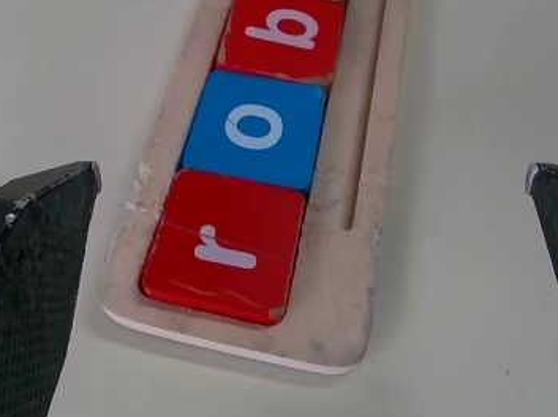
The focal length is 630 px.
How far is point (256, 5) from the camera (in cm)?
17.9
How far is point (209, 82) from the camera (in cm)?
16.5
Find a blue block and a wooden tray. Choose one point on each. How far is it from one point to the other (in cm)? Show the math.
Blue block: pixel (258, 127), depth ≈ 15.8 cm
Wooden tray: pixel (321, 337), depth ≈ 13.5 cm
Gap across the image ≈ 4.8 cm
Depth gap = 15.8 − 13.5 = 2.3 cm
Total distance = √(gap across the image² + depth gap²) = √(4.8² + 2.3²) = 5.3 cm
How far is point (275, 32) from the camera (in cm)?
17.4
